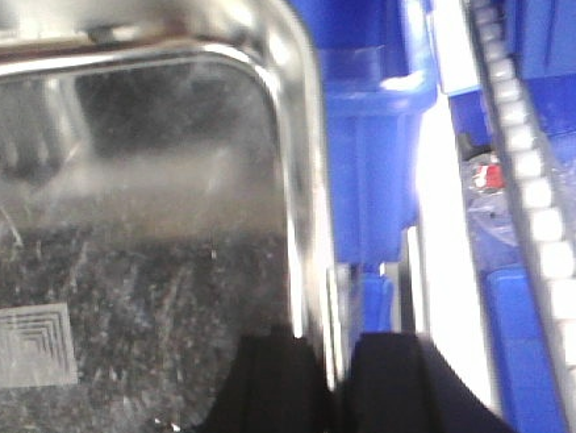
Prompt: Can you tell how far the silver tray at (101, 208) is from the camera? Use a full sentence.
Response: The estimated depth of the silver tray at (101, 208) from the camera is 7.4 inches.

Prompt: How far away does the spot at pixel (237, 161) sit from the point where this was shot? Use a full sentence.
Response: The spot at pixel (237, 161) has a depth from the camera of 7.2 inches.

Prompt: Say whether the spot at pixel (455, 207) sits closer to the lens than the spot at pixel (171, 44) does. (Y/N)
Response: N.

